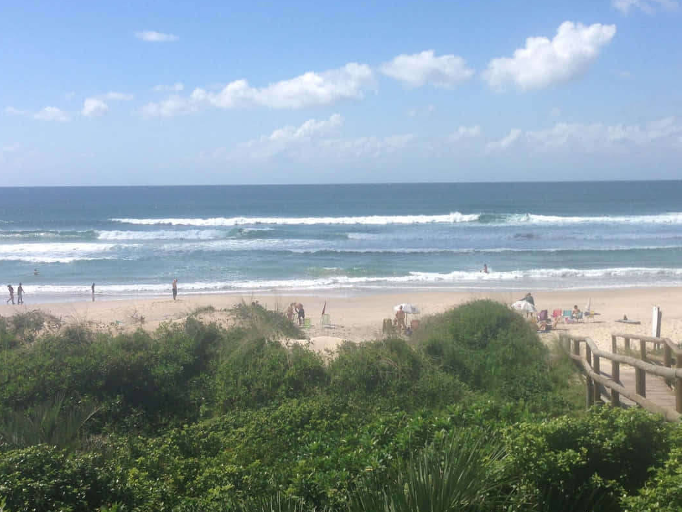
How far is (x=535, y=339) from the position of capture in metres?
12.8

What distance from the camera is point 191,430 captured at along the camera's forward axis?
7557 millimetres

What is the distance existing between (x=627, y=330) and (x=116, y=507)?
63.7 feet

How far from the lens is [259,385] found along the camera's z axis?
9.62 meters

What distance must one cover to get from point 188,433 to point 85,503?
103 inches

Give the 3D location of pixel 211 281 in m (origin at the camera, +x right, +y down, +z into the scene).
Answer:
(-6.49, 1.29, 35.72)

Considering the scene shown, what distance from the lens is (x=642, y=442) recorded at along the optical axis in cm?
396

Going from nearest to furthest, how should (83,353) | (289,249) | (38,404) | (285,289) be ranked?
(38,404)
(83,353)
(285,289)
(289,249)

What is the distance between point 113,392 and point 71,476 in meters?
4.71

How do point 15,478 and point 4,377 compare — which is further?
point 4,377

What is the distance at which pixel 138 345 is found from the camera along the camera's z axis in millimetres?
11079

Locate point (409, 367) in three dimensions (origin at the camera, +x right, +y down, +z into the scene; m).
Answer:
(1.03, 1.68, 10.33)

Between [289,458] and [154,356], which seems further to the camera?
[154,356]

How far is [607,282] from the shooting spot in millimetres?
32276

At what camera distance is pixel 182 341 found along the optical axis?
11.6 metres

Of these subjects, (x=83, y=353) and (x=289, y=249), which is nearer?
(x=83, y=353)

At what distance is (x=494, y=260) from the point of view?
4049 cm

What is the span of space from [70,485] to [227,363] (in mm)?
5730

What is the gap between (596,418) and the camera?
13.5ft

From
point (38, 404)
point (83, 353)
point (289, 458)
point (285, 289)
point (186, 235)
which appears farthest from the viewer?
point (186, 235)

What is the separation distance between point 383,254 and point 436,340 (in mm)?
32265

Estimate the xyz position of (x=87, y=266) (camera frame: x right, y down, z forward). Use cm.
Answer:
(-1481, 60, 4220)

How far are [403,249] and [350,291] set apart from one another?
15209mm
